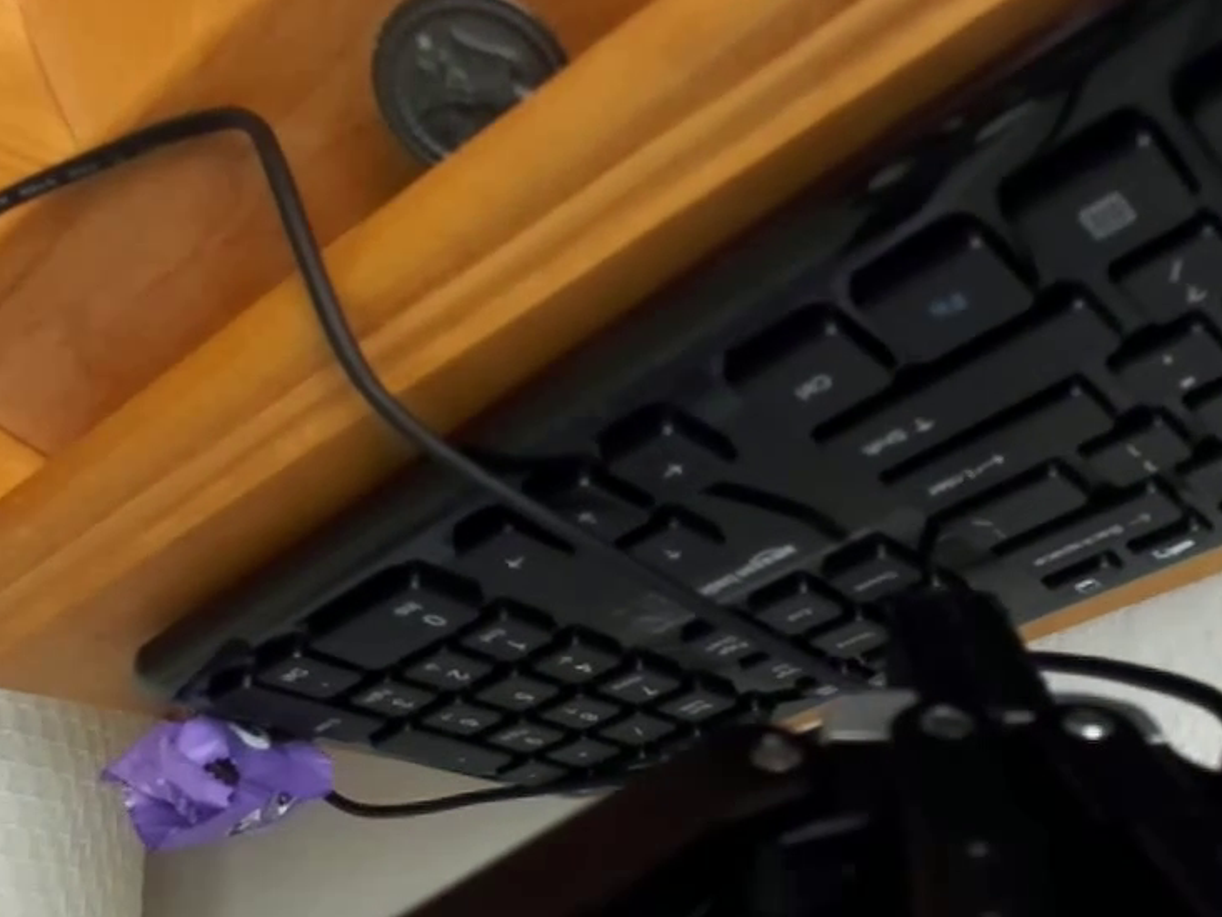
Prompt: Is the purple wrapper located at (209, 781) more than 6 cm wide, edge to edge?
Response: No

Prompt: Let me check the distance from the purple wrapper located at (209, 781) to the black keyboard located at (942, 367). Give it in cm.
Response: 18.7 cm

